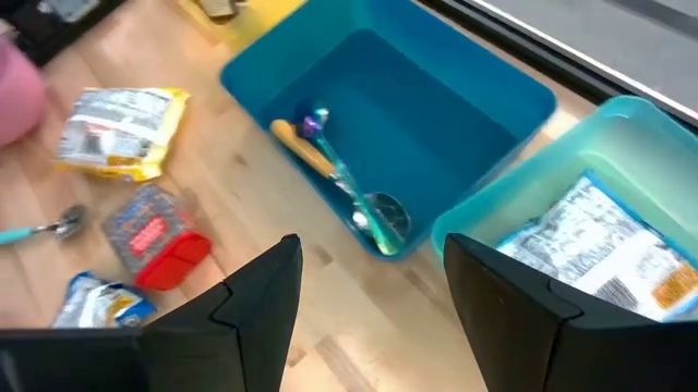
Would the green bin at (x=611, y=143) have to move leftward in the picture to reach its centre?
yes
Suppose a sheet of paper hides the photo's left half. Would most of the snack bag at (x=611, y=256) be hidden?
no
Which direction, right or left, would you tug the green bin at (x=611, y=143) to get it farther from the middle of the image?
right
